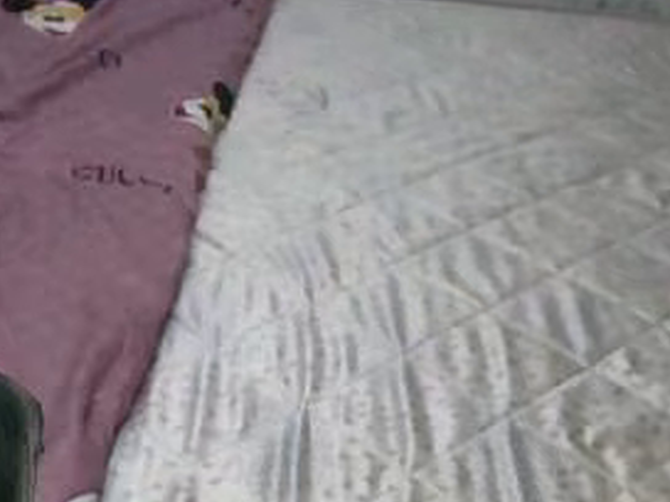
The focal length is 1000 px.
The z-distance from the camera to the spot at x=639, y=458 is 0.67 m.
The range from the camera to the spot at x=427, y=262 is 0.86 m.
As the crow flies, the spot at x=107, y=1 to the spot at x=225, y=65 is 0.21 m.
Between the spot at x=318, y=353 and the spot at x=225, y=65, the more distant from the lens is the spot at x=225, y=65.
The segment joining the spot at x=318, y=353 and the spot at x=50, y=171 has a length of 0.33 m.
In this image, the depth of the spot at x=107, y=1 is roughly 1.25 m.
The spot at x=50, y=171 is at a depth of 0.90 m.
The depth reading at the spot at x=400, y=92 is 1.18 m.
